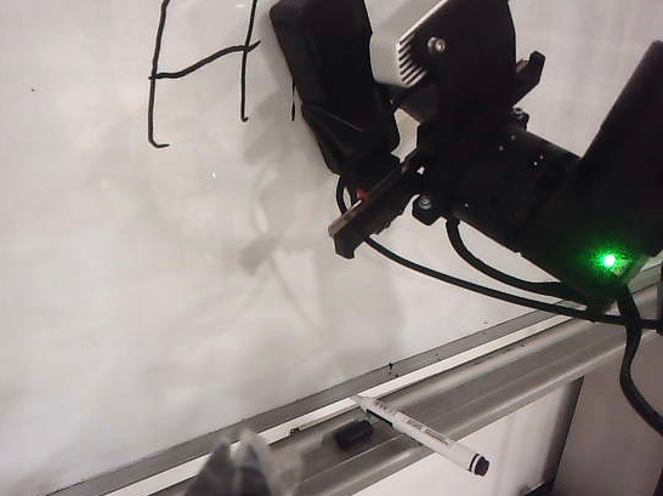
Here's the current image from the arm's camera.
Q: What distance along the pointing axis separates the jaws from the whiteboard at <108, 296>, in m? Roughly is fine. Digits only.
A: 0.22
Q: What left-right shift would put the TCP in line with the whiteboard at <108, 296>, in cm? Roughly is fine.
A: left 10
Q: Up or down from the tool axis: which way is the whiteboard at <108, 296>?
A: down
